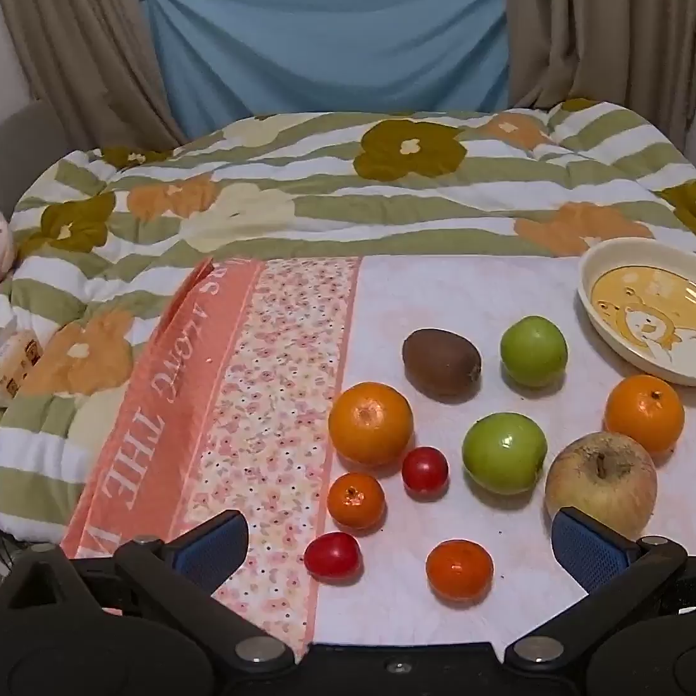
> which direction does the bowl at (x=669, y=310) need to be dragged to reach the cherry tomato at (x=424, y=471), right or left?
left
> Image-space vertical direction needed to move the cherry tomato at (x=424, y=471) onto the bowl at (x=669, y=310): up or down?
up
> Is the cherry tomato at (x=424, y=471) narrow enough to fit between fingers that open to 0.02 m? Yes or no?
no
